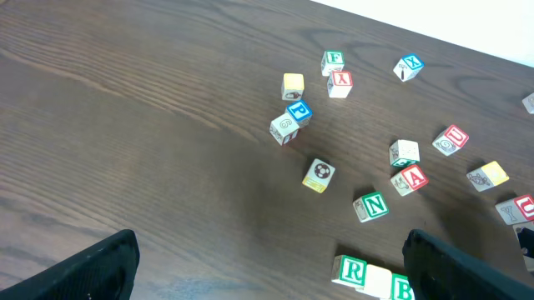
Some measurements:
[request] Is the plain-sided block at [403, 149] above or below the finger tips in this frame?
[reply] above
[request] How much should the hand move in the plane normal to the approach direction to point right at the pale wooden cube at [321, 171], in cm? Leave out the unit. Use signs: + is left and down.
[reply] [-6.9, 10.9]
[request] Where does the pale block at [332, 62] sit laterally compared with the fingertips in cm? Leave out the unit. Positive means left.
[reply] -10.3
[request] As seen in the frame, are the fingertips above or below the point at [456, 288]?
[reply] above
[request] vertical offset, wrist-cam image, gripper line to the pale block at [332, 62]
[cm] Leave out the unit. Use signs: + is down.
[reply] -0.6
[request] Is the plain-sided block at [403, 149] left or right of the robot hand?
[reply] right
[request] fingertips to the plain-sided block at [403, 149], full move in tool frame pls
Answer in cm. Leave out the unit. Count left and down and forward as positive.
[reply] [-19.0, 9.5, 27.4]
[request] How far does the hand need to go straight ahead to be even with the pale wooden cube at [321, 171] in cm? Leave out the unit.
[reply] 23.7
